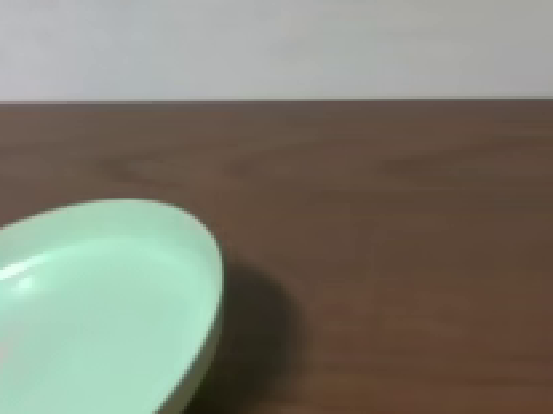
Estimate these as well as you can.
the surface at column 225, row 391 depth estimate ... 38.6 cm
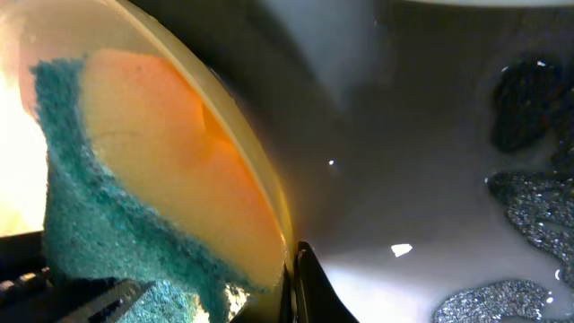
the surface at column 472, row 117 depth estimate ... 6.5 cm
